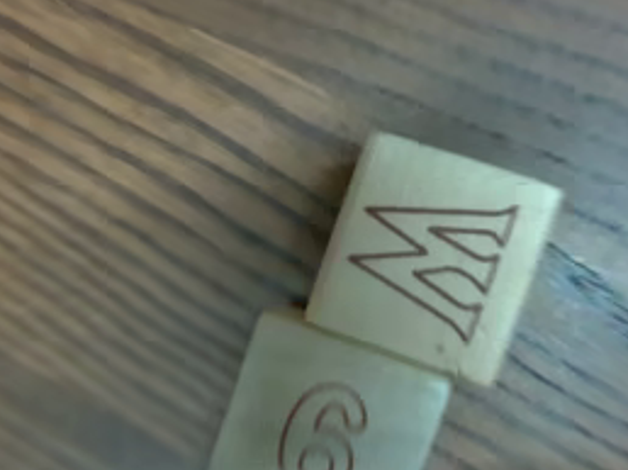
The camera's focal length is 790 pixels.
Query: Give the horizontal direction the pale block located at <444, 222> has to move in to be centred in the image.
Result: Left
Query: With the gripper fingers opening to 0.62 in, is the pale block located at <444, 222> narrow enough to fit between them?
Result: Nope
